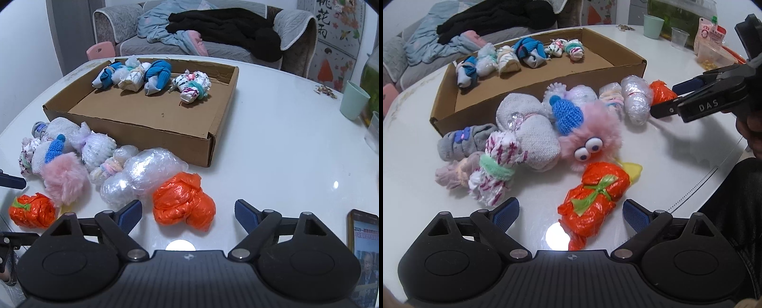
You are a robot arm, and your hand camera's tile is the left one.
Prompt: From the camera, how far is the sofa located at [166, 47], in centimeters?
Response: About 98.6 cm.

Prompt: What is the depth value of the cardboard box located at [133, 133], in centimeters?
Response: 19.2 cm, roughly.

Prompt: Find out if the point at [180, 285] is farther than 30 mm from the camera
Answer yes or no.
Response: yes

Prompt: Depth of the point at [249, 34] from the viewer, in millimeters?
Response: The camera is 893 mm from the point at [249, 34].

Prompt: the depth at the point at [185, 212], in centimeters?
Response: Approximately 13.7 cm.

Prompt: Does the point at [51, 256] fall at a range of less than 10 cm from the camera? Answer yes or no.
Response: yes

